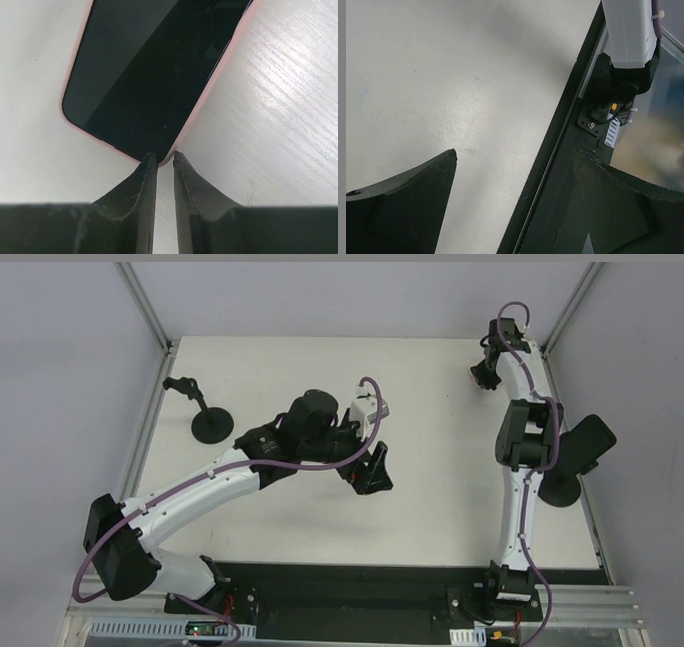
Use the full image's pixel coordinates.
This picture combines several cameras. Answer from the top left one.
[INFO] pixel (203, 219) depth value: 4.1 cm
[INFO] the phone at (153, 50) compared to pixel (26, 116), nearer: the phone at (153, 50)
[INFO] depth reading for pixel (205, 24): 12.9 cm
